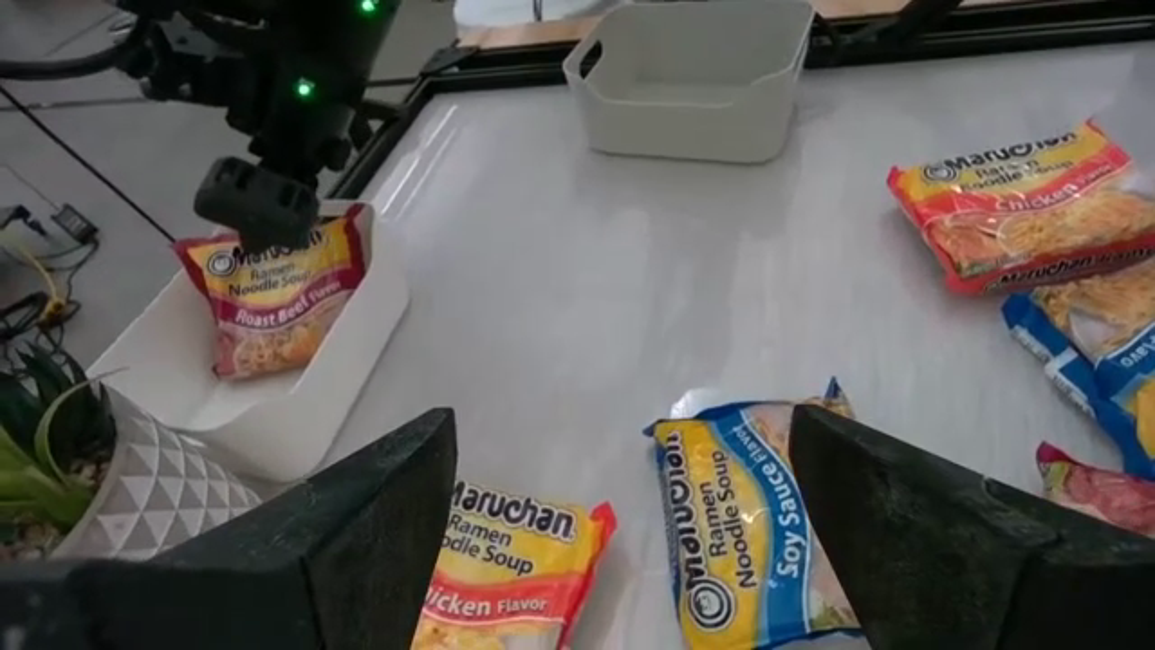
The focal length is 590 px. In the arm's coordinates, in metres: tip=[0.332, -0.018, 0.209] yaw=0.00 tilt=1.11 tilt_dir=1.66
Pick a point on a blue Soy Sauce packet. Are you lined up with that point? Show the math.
Blue Soy Sauce packet: at (740, 524)
Where the gripper would land if lowered straight down: below the image
Error right in the image ~ 0.034 m
Error up in the image ~ 0.061 m
Image right, in the arm's axes = (cos(yaw), sin(yaw)) = (cos(0.00), sin(0.00)) = (1.000, 0.000)
Image up, in the arm's axes = (-sin(yaw), cos(yaw)) = (0.000, 1.000)
Move = error right * image right + error up * image up = 0.034 * (1.000, 0.000) + 0.061 * (0.000, 1.000) = (0.034, 0.061) m
New position = tip + move = (0.332, -0.018) + (0.034, 0.061) = (0.366, 0.043) m
Length of the move = sqrt(0.034**2 + 0.061**2) = 0.070 m
Lined up (within 0.02 m)? 0.070 >= 0.02, so no
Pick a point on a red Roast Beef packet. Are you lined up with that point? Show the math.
Red Roast Beef packet: at (271, 297)
Where the gripper would land if lowered straight down: below the image
Error right in the image ~ -0.263 m
Error up in the image ~ 0.239 m
Image right, in the arm's axes = (cos(yaw), sin(yaw)) = (cos(0.00), sin(0.00)) = (1.000, 0.000)
Image up, in the arm's axes = (-sin(yaw), cos(yaw)) = (0.000, 1.000)
Move = error right * image right + error up * image up = -0.263 * (1.000, 0.000) + 0.239 * (0.000, 1.000) = (-0.263, 0.239) m
New position = tip + move = (0.332, -0.018) + (-0.263, 0.239) = (0.069, 0.221) m
Length of the move = sqrt((-0.263)**2 + 0.239**2) = 0.355 m
Lined up (within 0.02 m)? 0.355 >= 0.02, so no
